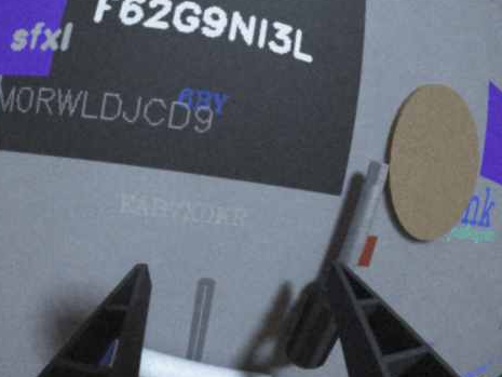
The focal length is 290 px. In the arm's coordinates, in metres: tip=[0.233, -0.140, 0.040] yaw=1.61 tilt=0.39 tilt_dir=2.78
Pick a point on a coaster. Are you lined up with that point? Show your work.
Coaster: at (431, 161)
Going straight down, the gripper lands at: (230, 256)
Gap right in the image ≈ 0.107 m
Gap up in the image ≈ 0.041 m
Image right, in the arm's axes = (cos(yaw), sin(yaw)) = (cos(1.61), sin(1.61)) = (-0.039, 0.999)
Image up, in the arm's axes = (-sin(yaw), cos(yaw)) = (-0.999, -0.039)
Move = gap right × image right + gap up × image up = 0.107 × (-0.039, 0.999) + 0.041 × (-0.999, -0.039) = (-0.045, 0.105) m
Goal = tip + move = (0.233, -0.140) + (-0.045, 0.105) = (0.188, -0.035) m
Distance to move = √((-0.045)² + 0.105²) = 0.114 m
Lined up (within 0.02 m)? 0.114 ≥ 0.02, so no
